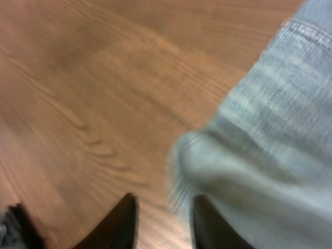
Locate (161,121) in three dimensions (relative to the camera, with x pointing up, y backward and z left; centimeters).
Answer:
(0.4, -27.0, 0.5)

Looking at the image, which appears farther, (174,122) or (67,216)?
(67,216)

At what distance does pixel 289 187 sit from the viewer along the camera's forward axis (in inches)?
7.93

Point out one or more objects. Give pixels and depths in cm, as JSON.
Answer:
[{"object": "denim hem", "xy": [331, 39], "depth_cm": 19.4}]

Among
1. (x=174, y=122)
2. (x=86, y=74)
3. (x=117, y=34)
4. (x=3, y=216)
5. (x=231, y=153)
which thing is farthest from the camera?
(x=3, y=216)

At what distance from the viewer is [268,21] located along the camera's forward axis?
220mm

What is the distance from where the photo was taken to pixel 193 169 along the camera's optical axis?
0.246 metres

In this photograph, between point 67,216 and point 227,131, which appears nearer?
point 227,131

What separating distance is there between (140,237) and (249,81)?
0.714 feet

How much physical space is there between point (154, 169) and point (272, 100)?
0.149 metres

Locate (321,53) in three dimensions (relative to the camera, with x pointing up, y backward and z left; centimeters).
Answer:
(6.3, -19.7, -13.7)

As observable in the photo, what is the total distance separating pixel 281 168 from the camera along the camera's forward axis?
20.6 cm

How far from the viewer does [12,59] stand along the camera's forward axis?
0.444 meters

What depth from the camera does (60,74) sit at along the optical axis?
367 mm

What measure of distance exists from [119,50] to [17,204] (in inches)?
12.98

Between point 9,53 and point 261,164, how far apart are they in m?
0.510

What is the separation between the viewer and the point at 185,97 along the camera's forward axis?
0.842ft

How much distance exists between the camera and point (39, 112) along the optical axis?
0.387 m
